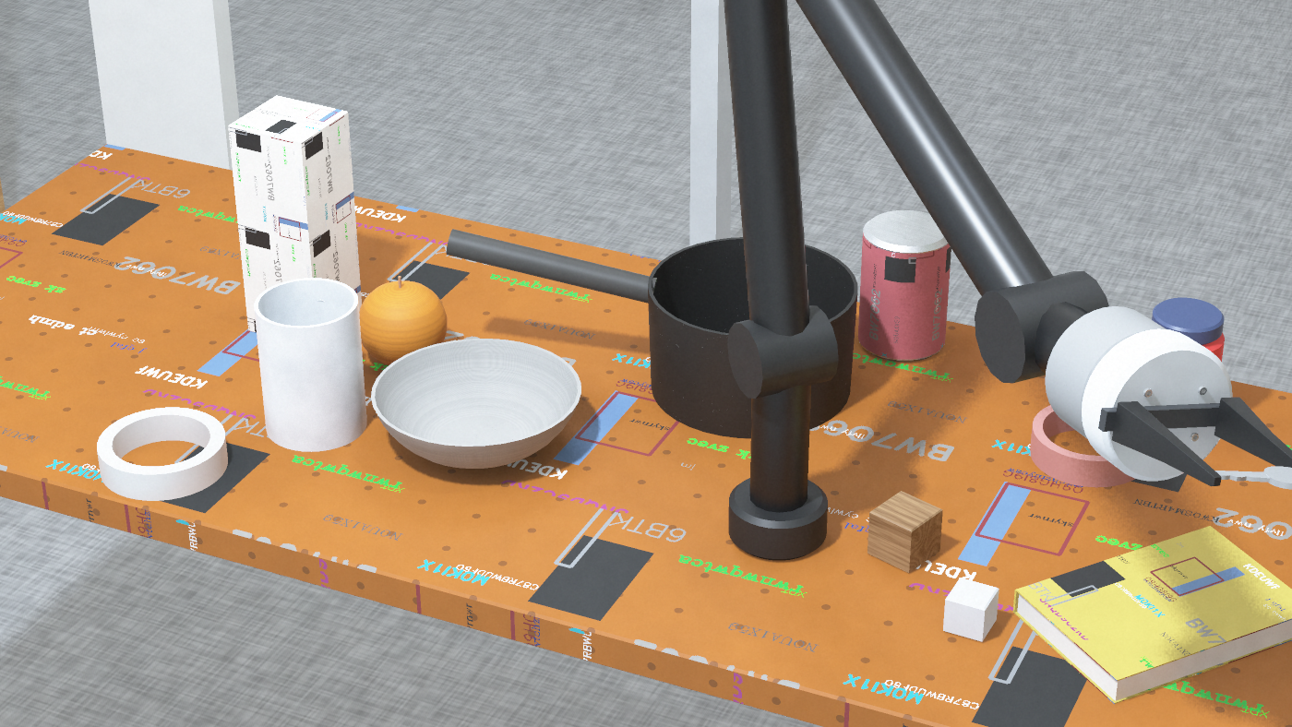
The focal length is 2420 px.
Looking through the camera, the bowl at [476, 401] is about 1.97 meters away.
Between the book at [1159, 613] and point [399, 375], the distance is 0.63 meters.
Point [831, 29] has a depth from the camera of 1.53 meters.
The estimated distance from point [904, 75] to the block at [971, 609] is 0.40 meters.
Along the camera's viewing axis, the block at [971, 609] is 1.69 meters out.
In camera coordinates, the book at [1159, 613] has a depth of 1.69 meters.
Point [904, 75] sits 1.50 meters from the camera.
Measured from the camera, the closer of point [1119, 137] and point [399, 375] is point [399, 375].
